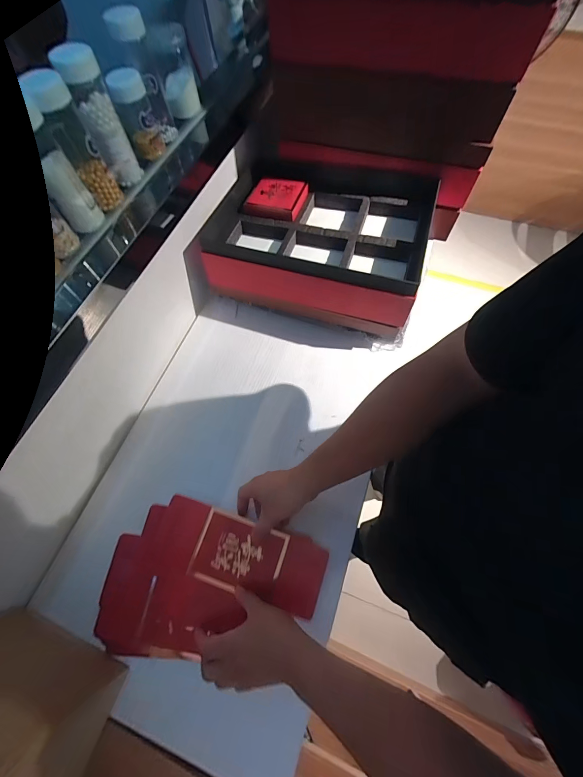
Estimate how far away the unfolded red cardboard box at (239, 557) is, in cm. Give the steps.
Opposite edges: (150, 510), (326, 568)
True size ≈ 25.8 cm
Apparent size = √((326 − 150)² + (568 − 510)²) = 185 px
Focal length ≈ 310 px
Distance from the camera = focal length × true size / apparent size = 310 × 25.8 / 185 = 43.2 cm
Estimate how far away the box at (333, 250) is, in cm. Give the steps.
Opposite edges: (204, 226), (420, 283)
True size ≈ 41.3 cm
Apparent size = √((420 − 204)² + (283 − 226)²) = 223 px
Distance from the camera = focal length × true size / apparent size = 310 × 41.3 / 223 = 57.4 cm
